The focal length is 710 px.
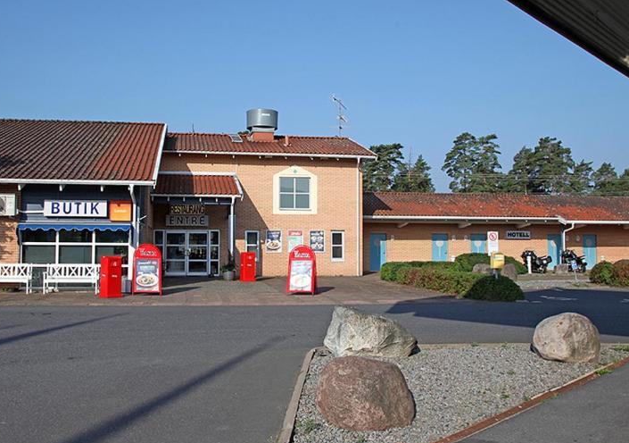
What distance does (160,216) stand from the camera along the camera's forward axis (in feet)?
97.8

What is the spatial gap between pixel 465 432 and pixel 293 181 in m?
25.1

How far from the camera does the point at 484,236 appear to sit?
3752 centimetres

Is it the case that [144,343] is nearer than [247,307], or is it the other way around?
[144,343]

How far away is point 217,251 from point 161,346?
18.4 meters

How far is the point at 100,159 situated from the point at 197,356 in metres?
15.6

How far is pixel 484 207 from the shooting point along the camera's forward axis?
37.3 meters

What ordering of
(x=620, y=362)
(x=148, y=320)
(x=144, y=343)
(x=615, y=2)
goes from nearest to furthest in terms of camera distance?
(x=615, y=2) < (x=620, y=362) < (x=144, y=343) < (x=148, y=320)

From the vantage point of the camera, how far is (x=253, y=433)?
6846 mm

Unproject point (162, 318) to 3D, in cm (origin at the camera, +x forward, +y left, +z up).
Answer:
(1586, 337, -215)

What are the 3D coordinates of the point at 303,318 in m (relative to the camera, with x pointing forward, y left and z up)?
(16.19, 0.25, -2.20)

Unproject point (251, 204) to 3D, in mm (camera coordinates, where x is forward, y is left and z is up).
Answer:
(30774, 2746, 754)

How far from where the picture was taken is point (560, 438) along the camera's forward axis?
21.3ft

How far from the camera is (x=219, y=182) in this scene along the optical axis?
2960 cm

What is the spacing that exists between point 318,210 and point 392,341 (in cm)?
2120

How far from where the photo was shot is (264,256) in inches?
1212

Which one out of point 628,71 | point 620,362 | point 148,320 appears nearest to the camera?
point 628,71

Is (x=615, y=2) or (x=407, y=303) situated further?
(x=407, y=303)

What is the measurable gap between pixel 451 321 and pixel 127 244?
12140mm

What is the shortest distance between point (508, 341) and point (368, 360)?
5743 millimetres

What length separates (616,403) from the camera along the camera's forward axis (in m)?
7.74

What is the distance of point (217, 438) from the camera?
6.64 meters

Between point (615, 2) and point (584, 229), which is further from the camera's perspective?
point (584, 229)
